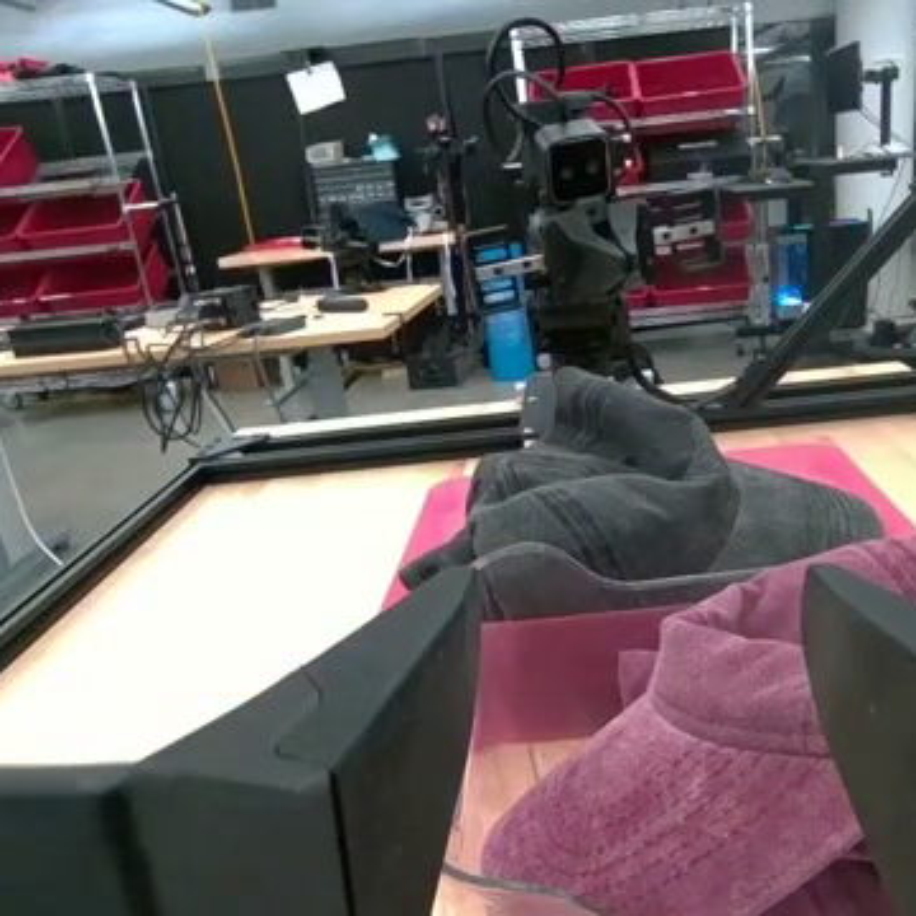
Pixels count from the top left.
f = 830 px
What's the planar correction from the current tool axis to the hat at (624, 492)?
1.2 centimetres to the right and 8.1 centimetres down
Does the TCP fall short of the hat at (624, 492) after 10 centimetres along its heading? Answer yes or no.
yes
